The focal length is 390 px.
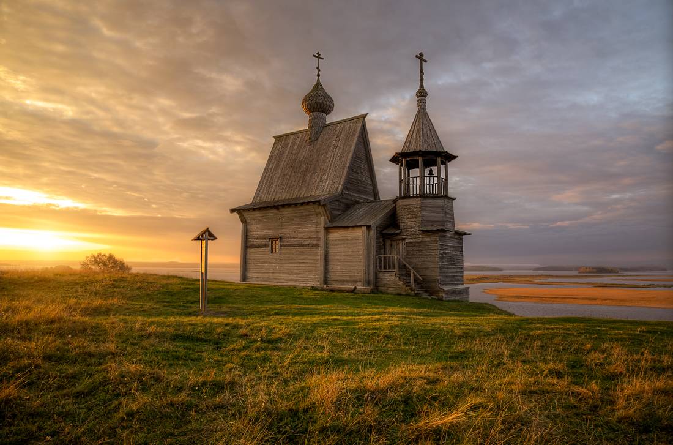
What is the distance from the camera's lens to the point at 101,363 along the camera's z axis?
714 cm

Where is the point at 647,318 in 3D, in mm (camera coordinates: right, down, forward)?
(16461, 5082, 20484)

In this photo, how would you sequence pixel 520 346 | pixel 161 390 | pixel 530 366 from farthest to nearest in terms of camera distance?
pixel 520 346
pixel 530 366
pixel 161 390

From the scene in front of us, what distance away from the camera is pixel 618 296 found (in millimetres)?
32188

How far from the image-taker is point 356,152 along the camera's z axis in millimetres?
29062

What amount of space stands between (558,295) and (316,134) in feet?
81.8

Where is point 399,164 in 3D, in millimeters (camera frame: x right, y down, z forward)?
(4235, -3846, 25891)

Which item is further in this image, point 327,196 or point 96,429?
point 327,196

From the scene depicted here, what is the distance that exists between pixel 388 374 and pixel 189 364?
13.0 ft

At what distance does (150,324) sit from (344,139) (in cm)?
2158

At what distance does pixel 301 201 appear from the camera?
26984 mm

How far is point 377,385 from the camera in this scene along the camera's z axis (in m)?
6.07

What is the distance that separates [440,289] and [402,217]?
5.04 metres

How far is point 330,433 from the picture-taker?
4.99 m

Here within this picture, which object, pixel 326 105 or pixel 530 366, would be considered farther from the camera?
pixel 326 105

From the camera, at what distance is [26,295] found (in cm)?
1648

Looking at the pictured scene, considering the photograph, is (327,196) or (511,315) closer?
(511,315)

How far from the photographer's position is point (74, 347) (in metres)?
7.77

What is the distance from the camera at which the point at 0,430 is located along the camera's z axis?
493 cm

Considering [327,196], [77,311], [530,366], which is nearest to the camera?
[530,366]

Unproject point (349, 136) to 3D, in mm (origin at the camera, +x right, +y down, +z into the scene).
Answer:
(950, -6485, 29312)

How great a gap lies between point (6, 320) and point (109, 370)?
4.84 meters

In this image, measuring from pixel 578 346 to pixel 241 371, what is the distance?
8.06 meters
